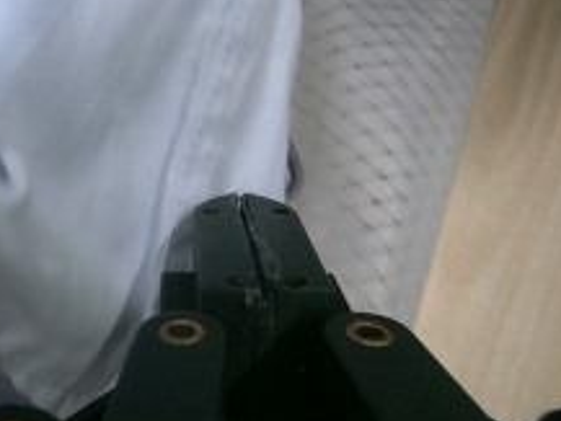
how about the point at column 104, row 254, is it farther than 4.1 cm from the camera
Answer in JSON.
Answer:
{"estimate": true}
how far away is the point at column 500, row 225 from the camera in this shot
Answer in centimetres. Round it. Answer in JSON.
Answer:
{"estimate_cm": 16}
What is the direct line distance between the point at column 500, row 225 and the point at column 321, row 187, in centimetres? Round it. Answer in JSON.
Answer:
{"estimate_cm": 5}
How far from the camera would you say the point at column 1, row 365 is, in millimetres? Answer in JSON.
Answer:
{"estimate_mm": 96}
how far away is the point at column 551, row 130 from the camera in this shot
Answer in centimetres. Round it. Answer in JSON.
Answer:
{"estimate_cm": 18}
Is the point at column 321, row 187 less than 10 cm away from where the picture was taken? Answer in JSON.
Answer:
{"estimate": false}
